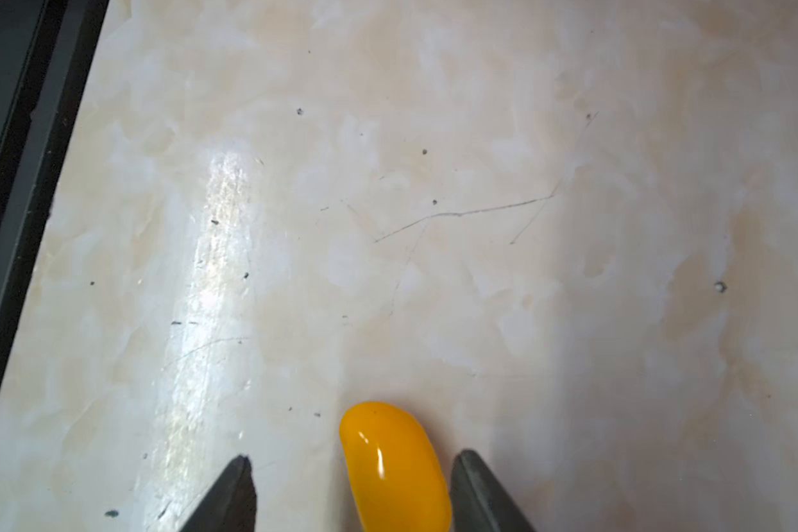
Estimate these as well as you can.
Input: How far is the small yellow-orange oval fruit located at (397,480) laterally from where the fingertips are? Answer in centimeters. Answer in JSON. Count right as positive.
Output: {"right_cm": 1.0}
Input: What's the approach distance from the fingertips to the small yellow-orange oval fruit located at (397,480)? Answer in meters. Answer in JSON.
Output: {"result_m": 0.011}
